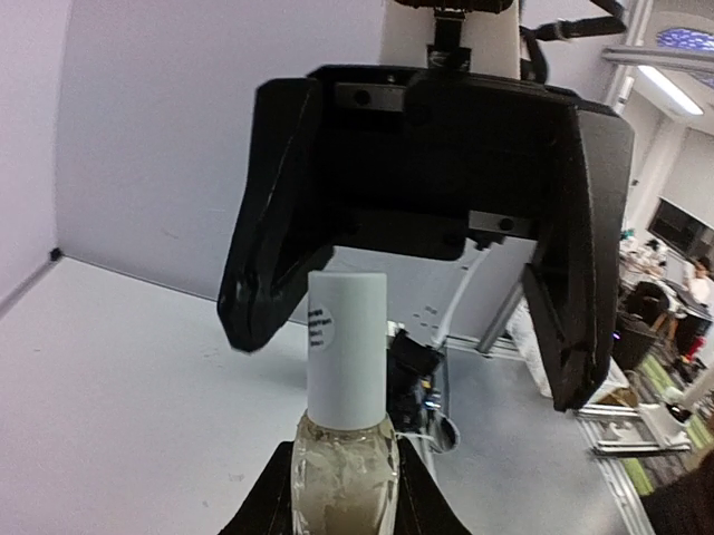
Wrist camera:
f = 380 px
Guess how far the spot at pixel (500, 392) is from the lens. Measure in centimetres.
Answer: 74.9 cm
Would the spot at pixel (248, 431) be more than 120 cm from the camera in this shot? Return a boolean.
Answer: False
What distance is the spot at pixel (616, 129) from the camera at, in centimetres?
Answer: 8.3 cm
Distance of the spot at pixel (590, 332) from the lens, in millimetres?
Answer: 67 mm
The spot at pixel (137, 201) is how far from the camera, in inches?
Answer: 26.9 in
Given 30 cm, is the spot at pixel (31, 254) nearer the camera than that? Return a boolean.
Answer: False
